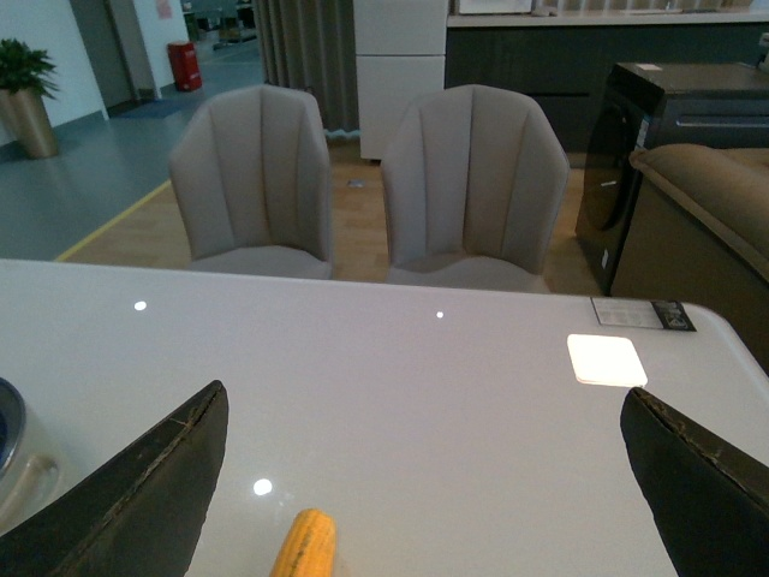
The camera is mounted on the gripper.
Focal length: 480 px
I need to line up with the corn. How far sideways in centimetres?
6.9 to the left
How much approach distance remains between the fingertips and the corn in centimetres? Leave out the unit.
13.8
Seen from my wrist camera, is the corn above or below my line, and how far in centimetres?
28.5 down
